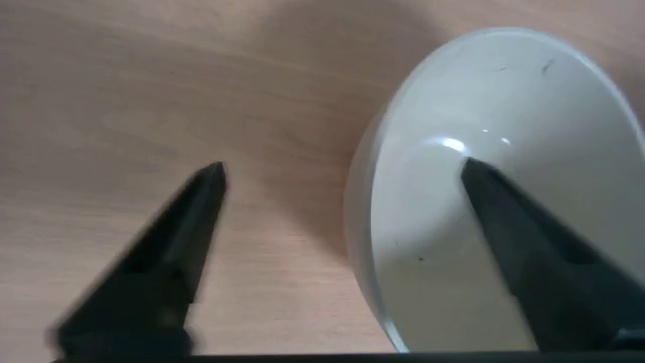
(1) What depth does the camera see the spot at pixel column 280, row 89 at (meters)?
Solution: Looks like 0.153 m.
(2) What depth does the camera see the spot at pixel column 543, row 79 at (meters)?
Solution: Looks like 0.137 m.
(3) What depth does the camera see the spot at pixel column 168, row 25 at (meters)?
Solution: Looks like 0.140 m.
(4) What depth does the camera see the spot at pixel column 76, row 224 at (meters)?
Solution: Looks like 0.121 m.
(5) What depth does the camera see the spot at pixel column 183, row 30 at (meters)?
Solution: Looks like 0.141 m.
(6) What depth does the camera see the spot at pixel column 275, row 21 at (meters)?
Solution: Looks like 0.156 m.
